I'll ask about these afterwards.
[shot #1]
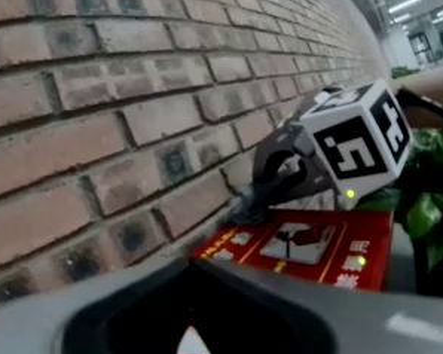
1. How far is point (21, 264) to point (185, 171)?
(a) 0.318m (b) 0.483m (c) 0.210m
c
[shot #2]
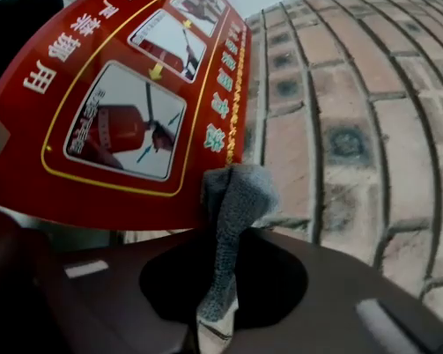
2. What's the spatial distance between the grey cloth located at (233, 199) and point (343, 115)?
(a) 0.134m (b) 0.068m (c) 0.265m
a
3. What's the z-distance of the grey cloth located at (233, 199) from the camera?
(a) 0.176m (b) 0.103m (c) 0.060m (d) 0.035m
b
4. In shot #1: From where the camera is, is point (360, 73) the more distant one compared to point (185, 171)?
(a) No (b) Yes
b
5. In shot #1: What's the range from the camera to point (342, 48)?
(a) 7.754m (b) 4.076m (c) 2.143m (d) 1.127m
d
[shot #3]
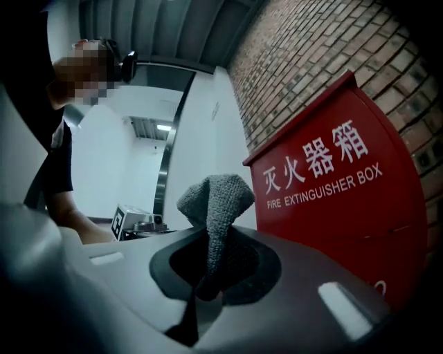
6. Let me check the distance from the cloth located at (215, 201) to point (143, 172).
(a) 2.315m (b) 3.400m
b
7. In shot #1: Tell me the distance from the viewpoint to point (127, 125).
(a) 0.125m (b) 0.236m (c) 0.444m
b
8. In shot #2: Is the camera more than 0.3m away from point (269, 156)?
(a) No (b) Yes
a
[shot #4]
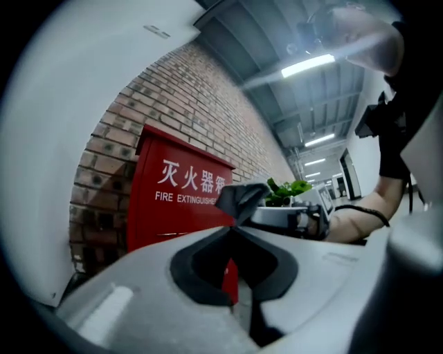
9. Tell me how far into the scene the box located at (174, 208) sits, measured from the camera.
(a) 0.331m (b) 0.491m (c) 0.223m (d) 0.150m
c
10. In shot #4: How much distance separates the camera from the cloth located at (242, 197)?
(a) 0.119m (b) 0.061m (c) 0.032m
a
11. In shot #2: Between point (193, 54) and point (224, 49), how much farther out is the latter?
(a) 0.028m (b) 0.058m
a
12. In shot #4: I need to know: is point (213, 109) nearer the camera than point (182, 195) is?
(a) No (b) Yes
a
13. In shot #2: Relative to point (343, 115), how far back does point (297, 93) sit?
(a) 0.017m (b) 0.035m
b
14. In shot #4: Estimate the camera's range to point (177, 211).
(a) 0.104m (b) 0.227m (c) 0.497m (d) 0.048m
b
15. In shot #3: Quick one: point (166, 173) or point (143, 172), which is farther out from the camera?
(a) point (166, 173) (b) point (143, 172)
b
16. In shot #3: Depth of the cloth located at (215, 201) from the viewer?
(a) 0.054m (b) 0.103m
b
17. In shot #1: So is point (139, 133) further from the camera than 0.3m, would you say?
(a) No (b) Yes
a
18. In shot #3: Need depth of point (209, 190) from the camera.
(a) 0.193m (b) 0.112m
b
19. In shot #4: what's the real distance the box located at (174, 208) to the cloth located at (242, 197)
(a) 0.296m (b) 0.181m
b
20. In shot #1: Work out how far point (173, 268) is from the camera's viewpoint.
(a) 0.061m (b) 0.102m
b
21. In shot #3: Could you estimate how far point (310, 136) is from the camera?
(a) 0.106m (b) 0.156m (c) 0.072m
b
